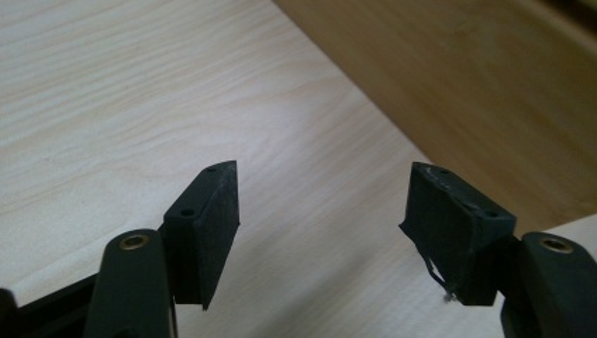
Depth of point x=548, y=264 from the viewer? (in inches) approximately 2.2 inches
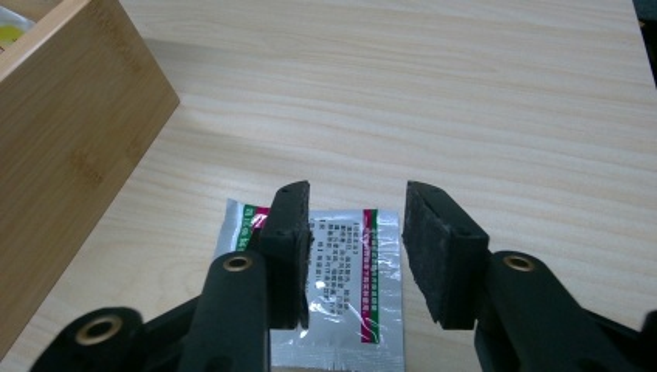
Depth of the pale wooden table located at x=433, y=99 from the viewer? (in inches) approximately 7.8 inches
